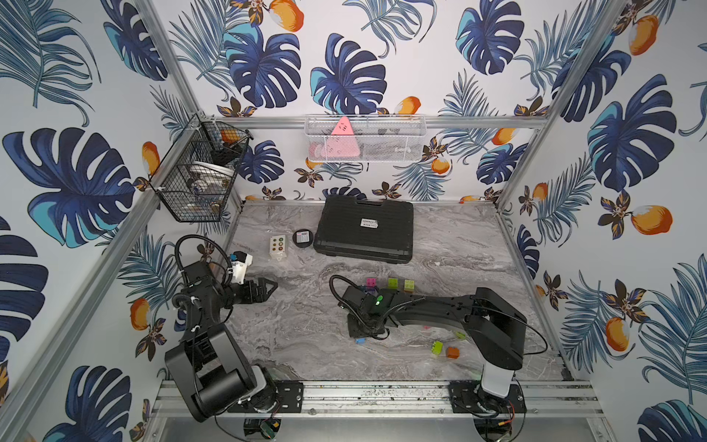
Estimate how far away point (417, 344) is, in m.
0.854
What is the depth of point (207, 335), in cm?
44.0
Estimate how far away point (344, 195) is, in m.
1.254
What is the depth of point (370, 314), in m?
0.636
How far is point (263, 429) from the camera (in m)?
0.721
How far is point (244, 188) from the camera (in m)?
1.225
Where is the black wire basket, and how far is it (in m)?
(195, 184), 0.847 m
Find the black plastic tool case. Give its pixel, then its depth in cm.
(344, 222), 106.9 cm
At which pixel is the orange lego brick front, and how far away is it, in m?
(452, 352), 0.837 m
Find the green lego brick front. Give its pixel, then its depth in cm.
(437, 347), 82.6 cm
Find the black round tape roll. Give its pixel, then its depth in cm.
(302, 238), 109.0 cm
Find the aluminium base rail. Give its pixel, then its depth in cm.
(380, 400), 76.4 cm
